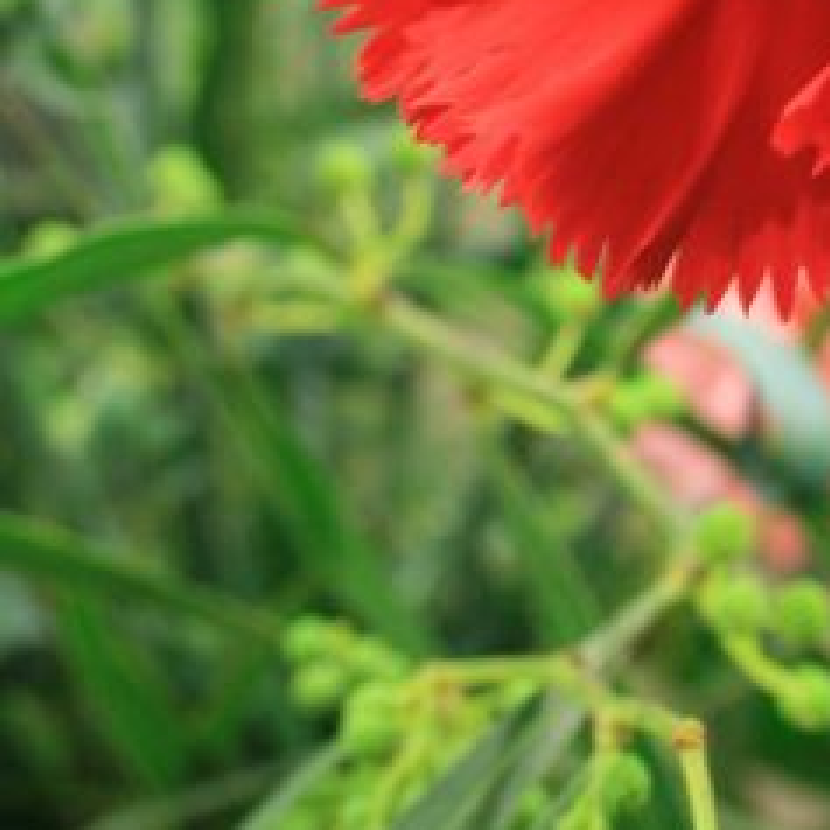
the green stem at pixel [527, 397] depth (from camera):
31 centimetres
